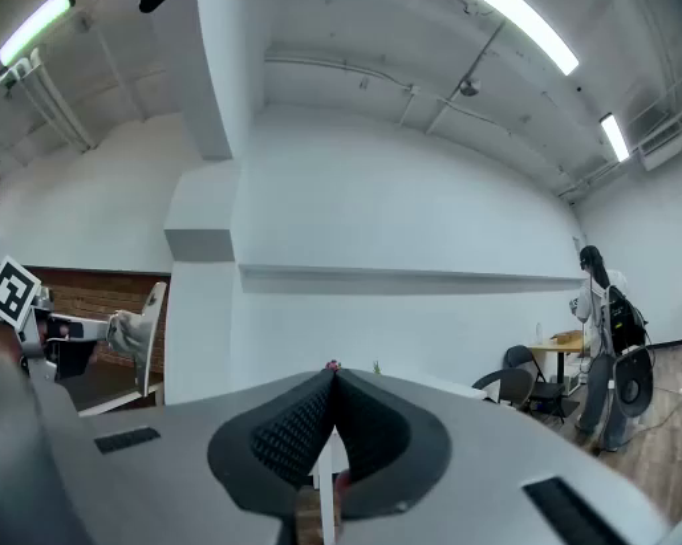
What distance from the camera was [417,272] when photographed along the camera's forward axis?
4.820 feet

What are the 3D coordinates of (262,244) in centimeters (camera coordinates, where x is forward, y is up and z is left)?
(119.9, 17.4, 49.5)

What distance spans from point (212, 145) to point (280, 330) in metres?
1.257

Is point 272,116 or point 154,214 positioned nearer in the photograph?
point 154,214

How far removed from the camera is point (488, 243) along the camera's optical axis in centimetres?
166.1

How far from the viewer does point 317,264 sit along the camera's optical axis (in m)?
1.245

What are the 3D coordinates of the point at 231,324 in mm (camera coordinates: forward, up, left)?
(1031, -296, 616)

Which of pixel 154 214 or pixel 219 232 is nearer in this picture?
pixel 219 232

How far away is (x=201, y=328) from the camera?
0.982m

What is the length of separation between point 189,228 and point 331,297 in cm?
97.8

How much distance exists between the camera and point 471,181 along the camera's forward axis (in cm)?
185.0

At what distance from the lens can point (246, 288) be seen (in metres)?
1.257

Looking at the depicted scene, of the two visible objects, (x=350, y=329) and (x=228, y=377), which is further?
(x=350, y=329)

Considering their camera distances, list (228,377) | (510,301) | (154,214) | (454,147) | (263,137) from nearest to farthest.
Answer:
1. (228,377)
2. (154,214)
3. (263,137)
4. (510,301)
5. (454,147)

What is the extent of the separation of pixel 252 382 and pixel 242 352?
0.210m

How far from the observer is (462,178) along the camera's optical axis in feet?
5.961

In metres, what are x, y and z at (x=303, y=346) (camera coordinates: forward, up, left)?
(1.256, -0.487, 0.245)

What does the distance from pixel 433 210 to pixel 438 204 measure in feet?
0.333

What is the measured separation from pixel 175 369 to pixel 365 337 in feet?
3.988

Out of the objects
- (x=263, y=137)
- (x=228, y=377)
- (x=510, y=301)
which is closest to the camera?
(x=228, y=377)

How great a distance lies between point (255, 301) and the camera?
1252mm

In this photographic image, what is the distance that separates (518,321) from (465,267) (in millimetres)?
1077

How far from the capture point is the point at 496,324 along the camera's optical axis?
165.4 centimetres
